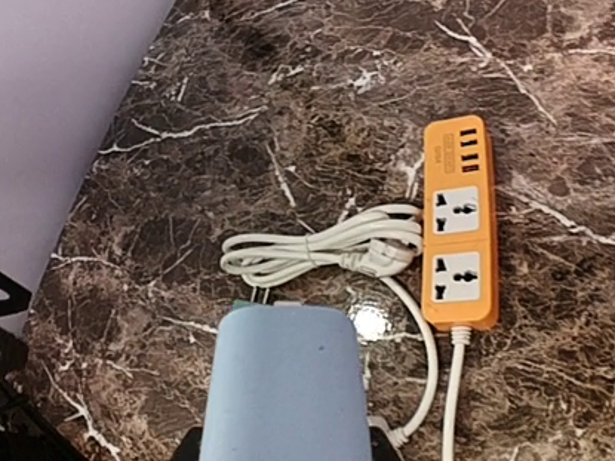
Question: The spot at (233,80) or the light blue plug block at (285,421): which one is farther away from the camera?
Answer: the spot at (233,80)

Question: checking depth order, the spot at (463,122) or the spot at (464,33) nearer the camera?
Answer: the spot at (463,122)

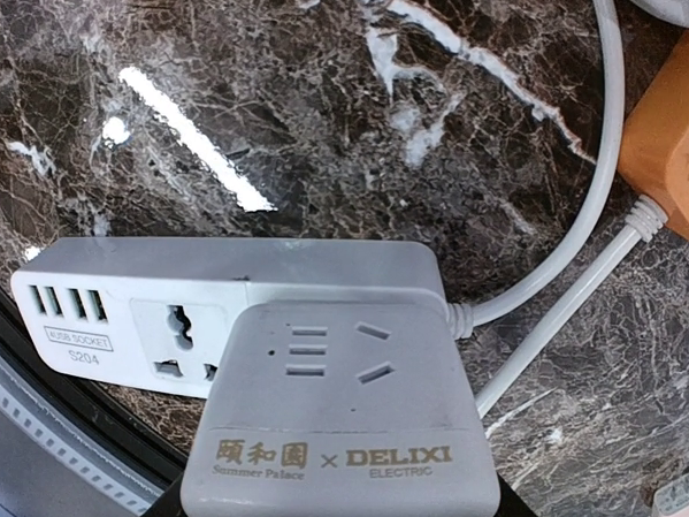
Question: The spot at (418,257) or the grey plug cube at (339,415): which one is farther away from the camera?
Answer: the spot at (418,257)

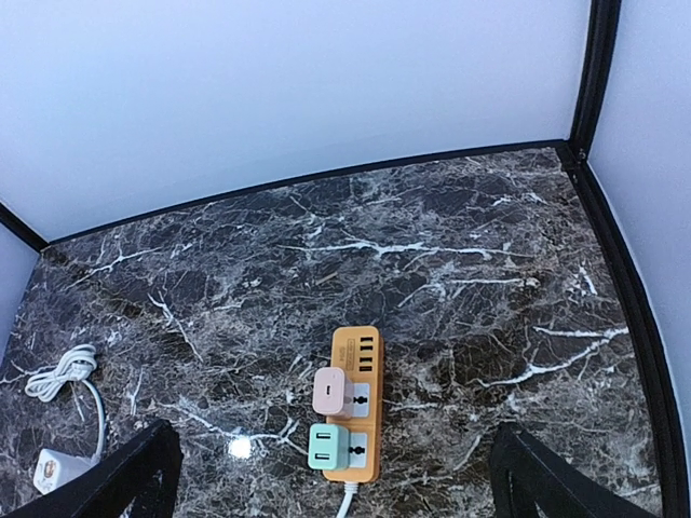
Question: The spot at (222,135) or the green plug at (326,445): which one is farther away from the camera?
Answer: the spot at (222,135)

